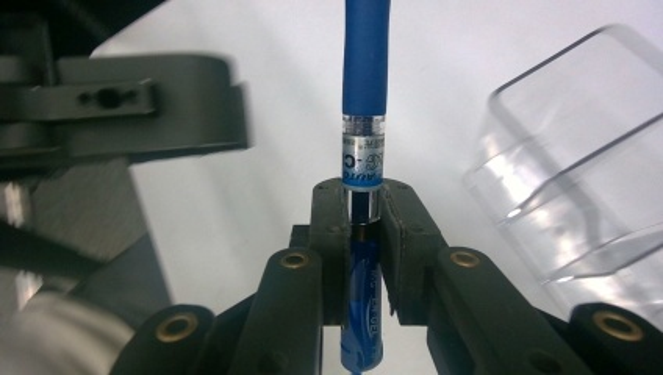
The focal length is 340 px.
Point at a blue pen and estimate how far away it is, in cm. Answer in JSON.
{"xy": [363, 71], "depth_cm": 8.6}
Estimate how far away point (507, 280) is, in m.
0.065
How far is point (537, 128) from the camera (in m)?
0.238
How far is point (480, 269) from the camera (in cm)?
6.8
